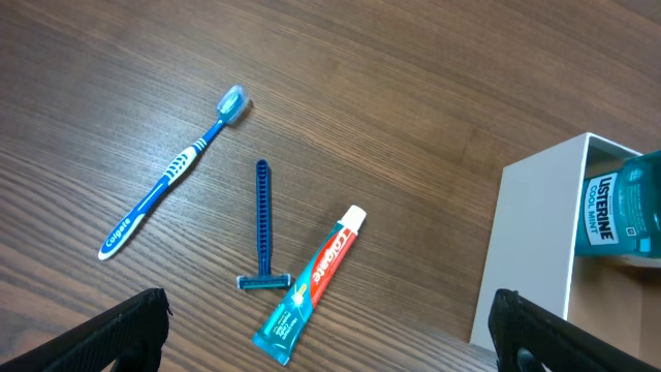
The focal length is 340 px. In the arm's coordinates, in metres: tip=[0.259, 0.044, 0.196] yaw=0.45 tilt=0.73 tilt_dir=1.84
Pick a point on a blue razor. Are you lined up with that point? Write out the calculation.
Blue razor: pixel (266, 280)
Spot straight below the gripper: (290, 285)
Offset right in the image ≈ -0.020 m
Offset up in the image ≈ 0.004 m
Image right, in the arm's axes = (cos(yaw), sin(yaw)) = (cos(0.45), sin(0.45)) = (0.900, 0.435)
Image up, in the arm's axes = (-sin(yaw), cos(yaw)) = (-0.435, 0.900)
Move = offset right × image right + offset up × image up = -0.020 × (0.900, 0.435) + 0.004 × (-0.435, 0.900) = (-0.020, -0.005) m
New position = tip + move = (0.259, 0.044) + (-0.020, -0.005) = (0.239, 0.039) m
Distance to move = √((-0.020)² + (-0.005)²) = 0.021 m
Lined up (within 0.02 m)? 0.021 ≥ 0.02, so no
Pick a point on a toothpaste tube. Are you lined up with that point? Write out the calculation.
Toothpaste tube: pixel (279, 334)
Spot straight below the gripper: (290, 285)
Offset right in the image ≈ -0.008 m
Offset up in the image ≈ -0.038 m
Image right, in the arm's axes = (cos(yaw), sin(yaw)) = (cos(0.45), sin(0.45)) = (0.900, 0.435)
Image up, in the arm's axes = (-sin(yaw), cos(yaw)) = (-0.435, 0.900)
Move = offset right × image right + offset up × image up = -0.008 × (0.900, 0.435) + (-0.038) × (-0.435, 0.900) = (0.009, -0.038) m
New position = tip + move = (0.259, 0.044) + (0.009, -0.038) = (0.268, 0.006) m
Distance to move = √(0.009² + (-0.038)²) = 0.039 m
Lined up (within 0.02 m)? 0.039 ≥ 0.02, so no
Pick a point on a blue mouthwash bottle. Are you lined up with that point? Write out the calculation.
Blue mouthwash bottle: pixel (621, 207)
Spot straight below the gripper: (290, 285)
Offset right in the image ≈ 0.236 m
Offset up in the image ≈ 0.060 m
Image right, in the arm's axes = (cos(yaw), sin(yaw)) = (cos(0.45), sin(0.45)) = (0.900, 0.435)
Image up, in the arm's axes = (-sin(yaw), cos(yaw)) = (-0.435, 0.900)
Move = offset right × image right + offset up × image up = 0.236 × (0.900, 0.435) + 0.060 × (-0.435, 0.900) = (0.186, 0.157) m
New position = tip + move = (0.259, 0.044) + (0.186, 0.157) = (0.445, 0.201) m
Distance to move = √(0.186² + 0.157²) = 0.243 m
Lined up (within 0.02 m)? 0.243 ≥ 0.02, so no
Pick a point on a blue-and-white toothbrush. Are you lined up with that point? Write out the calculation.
Blue-and-white toothbrush: pixel (232, 103)
Spot straight below the gripper: (290, 285)
Offset right in the image ≈ -0.060 m
Offset up in the image ≈ 0.158 m
Image right, in the arm's axes = (cos(yaw), sin(yaw)) = (cos(0.45), sin(0.45)) = (0.900, 0.435)
Image up, in the arm's axes = (-sin(yaw), cos(yaw)) = (-0.435, 0.900)
Move = offset right × image right + offset up × image up = -0.060 × (0.900, 0.435) + 0.158 × (-0.435, 0.900) = (-0.123, 0.116) m
New position = tip + move = (0.259, 0.044) + (-0.123, 0.116) = (0.136, 0.160) m
Distance to move = √((-0.123)² + 0.116²) = 0.169 m
Lined up (within 0.02 m)? 0.169 ≥ 0.02, so no
